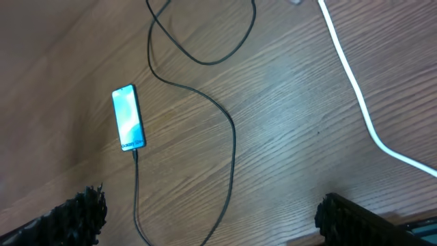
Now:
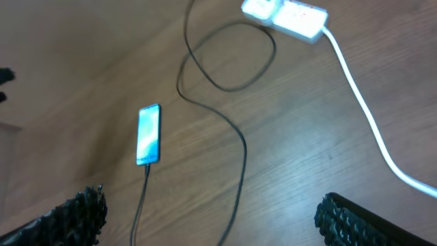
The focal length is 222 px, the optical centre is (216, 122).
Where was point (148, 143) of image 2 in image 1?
[130, 127]
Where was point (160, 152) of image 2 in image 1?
[145, 136]
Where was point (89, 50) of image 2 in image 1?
[28, 21]
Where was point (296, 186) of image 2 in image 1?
[286, 161]
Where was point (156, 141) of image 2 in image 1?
[138, 125]
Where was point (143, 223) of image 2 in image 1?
[142, 204]
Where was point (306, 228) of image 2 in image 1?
[297, 198]
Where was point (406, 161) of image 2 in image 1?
[388, 132]
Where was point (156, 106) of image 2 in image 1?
[129, 85]
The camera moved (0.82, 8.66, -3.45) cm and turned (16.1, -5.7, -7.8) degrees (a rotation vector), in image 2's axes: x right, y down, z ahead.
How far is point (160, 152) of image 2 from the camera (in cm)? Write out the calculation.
Same point in image 1: (145, 136)
Lens distortion: small
Corrected for the turn = (145, 136) rotated by (-16.1, 5.7, 7.8) degrees = (160, 191)
Parallax in y = 191 - 152 = 39 px
Pixels from centre = 191 - 122 = 69 px
Depth = (focal length * move down - pixels from centre * move ahead) / parallax = (222 * 8.66 - 69 * (-3.45)) / 39 = (1922.52 - (-238.05)) / 39 = 2160.57 / 39 = 55.4 cm
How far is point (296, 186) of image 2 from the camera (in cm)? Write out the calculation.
Same point in image 1: (286, 161)
Lens distortion: small
Corrected for the turn = (286, 161) rotated by (-16.1, 5.7, 7.8) degrees = (309, 246)
Parallax in y = 246 - 186 = 60 px
Pixels from centre = 246 - 122 = 124 px
Depth = (focal length * move down - pixels from centre * move ahead) / parallax = (222 * 8.66 - 124 * (-3.45)) / 60 = (1922.52 - (-427.8)) / 60 = 2350.32 / 60 = 39.2 cm
